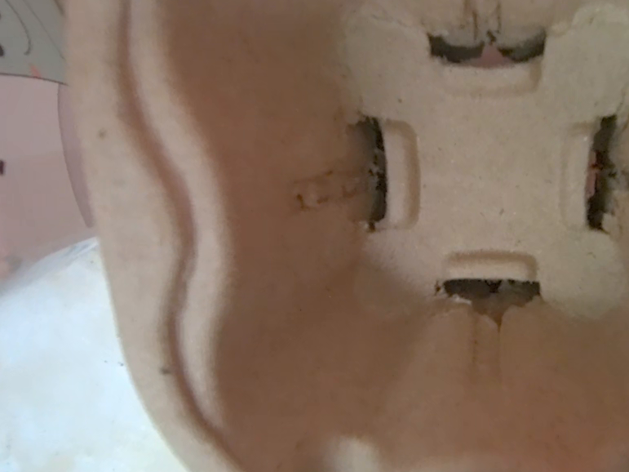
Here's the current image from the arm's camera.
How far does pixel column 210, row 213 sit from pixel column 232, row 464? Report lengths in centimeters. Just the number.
3.6
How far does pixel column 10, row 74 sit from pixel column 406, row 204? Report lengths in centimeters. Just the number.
9.5
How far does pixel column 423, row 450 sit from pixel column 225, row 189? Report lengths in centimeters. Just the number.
4.9
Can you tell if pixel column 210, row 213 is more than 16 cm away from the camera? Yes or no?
no
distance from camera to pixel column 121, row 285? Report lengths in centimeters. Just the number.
8.7
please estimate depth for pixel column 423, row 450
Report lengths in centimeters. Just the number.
8.9
